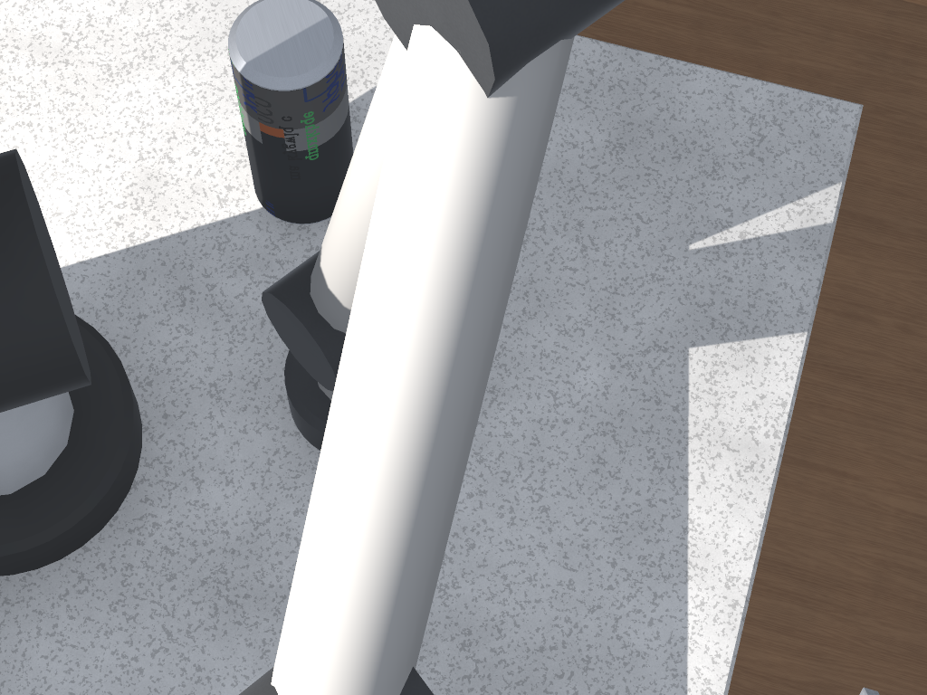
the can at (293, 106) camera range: 83.0cm
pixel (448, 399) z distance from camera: 49.0cm
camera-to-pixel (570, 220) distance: 93.9cm
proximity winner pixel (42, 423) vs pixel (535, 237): pixel (42, 423)
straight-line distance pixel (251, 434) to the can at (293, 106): 16.6cm
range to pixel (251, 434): 88.6cm
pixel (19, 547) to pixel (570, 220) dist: 32.4cm
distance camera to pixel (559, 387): 89.8cm
